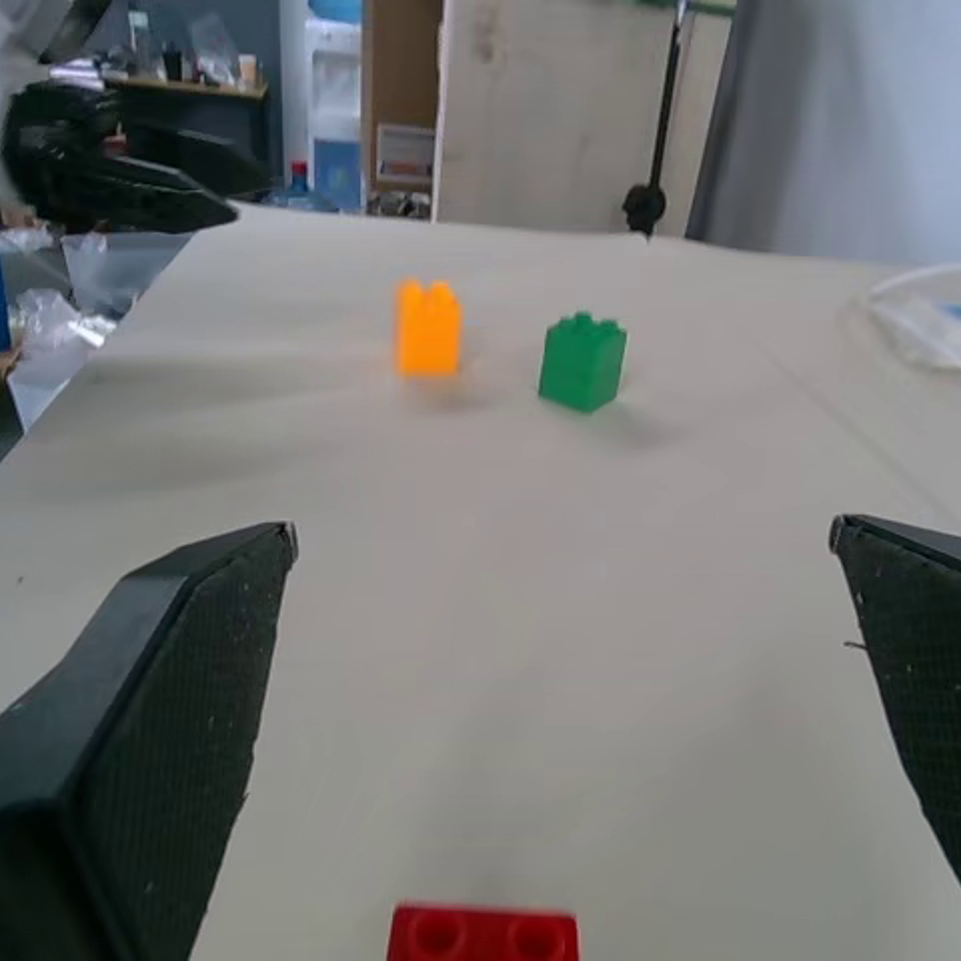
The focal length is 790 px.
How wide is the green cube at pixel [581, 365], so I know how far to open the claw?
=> 4.0cm.
